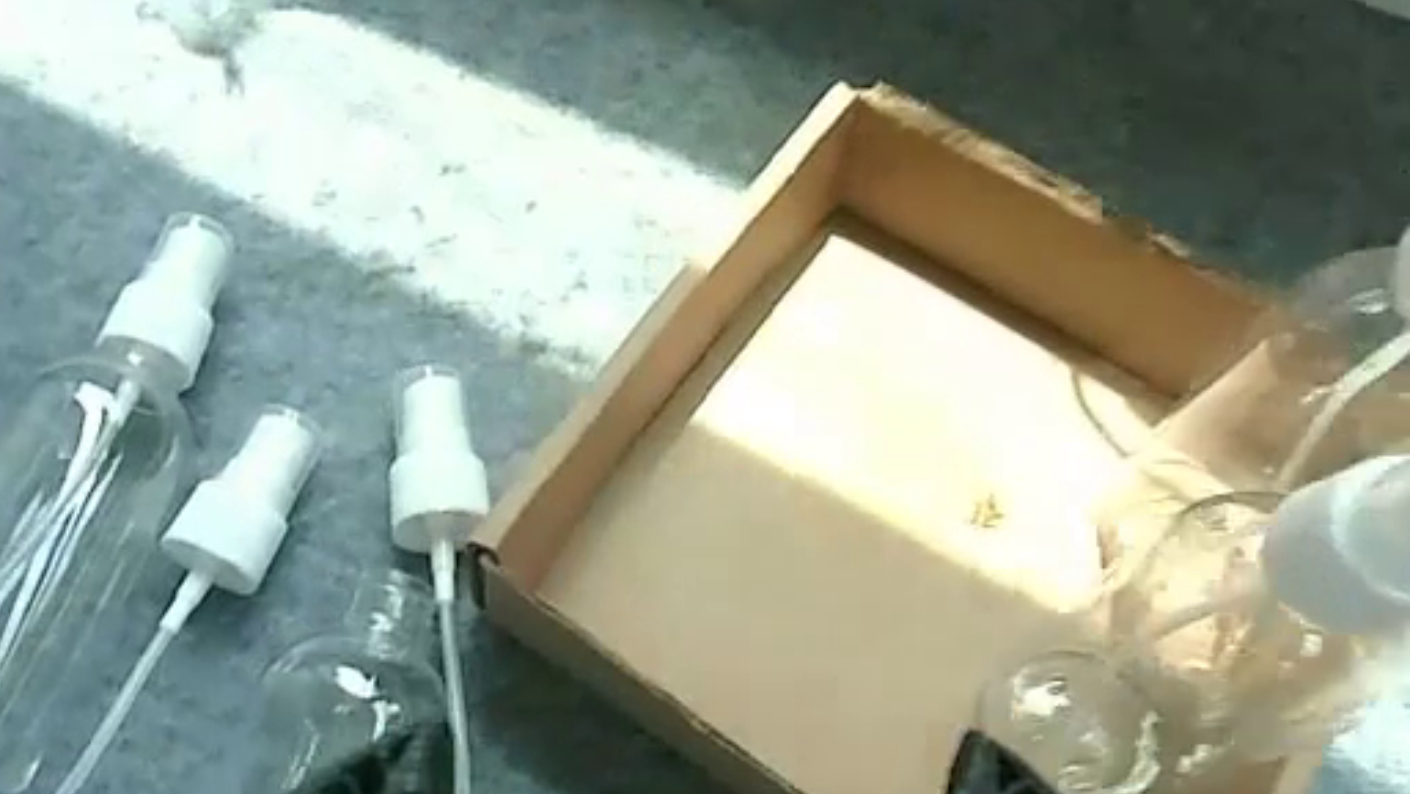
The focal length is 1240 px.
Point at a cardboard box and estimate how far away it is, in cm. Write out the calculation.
Location: (809, 512)
Endpoints: (637, 333), (1084, 601)
Size in the image = √((1084 − 637)² + (601 − 333)²) = 521 px
Physical size ≈ 12.2 cm
Depth = focal length × physical size ÷ size in the image = 1240 × 12.2 ÷ 521 = 29.0 cm
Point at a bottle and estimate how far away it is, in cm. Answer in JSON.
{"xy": [64, 509], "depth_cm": 29.1}
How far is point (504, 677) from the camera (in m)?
0.28
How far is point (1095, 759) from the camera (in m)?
0.27
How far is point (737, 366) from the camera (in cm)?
30.8
